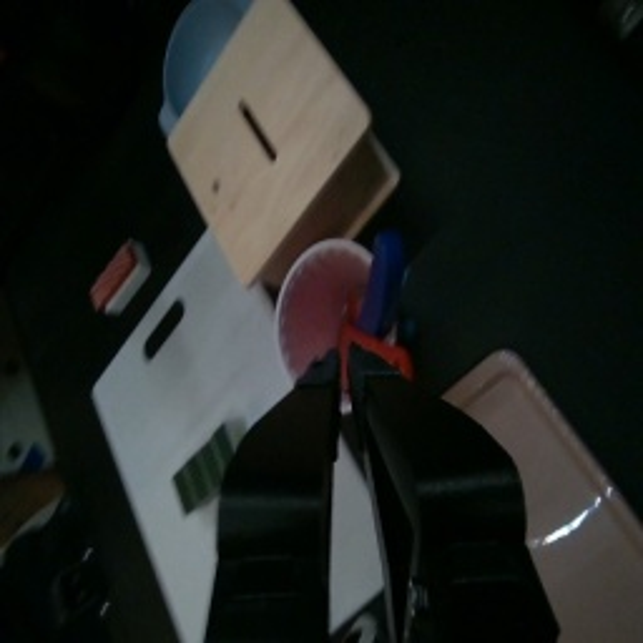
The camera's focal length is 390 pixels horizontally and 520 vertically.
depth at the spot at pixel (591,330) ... 0.33 m
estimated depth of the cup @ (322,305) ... 0.38 m
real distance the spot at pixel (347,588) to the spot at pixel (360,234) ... 0.27 m
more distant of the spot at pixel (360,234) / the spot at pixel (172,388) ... the spot at pixel (172,388)
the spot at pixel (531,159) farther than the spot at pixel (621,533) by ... 0.05 m
